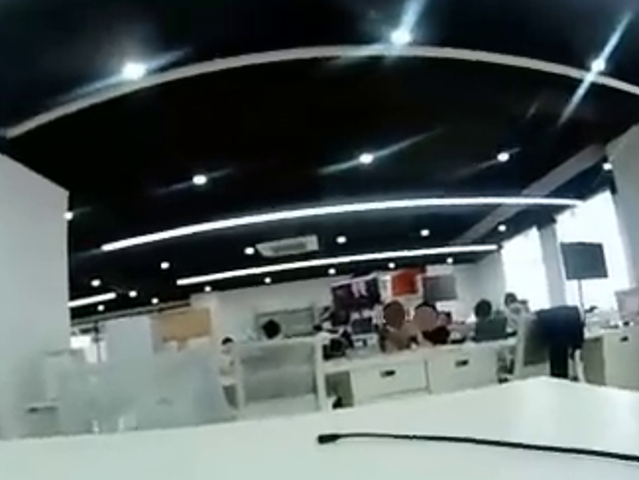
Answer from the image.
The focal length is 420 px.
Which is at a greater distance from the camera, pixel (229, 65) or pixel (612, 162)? Pixel (612, 162).
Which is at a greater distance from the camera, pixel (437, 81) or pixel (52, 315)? Pixel (437, 81).
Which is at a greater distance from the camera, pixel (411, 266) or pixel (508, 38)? Pixel (411, 266).
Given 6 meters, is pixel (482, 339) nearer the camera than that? Yes.
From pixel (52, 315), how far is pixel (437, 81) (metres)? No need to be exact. 3.7 meters.
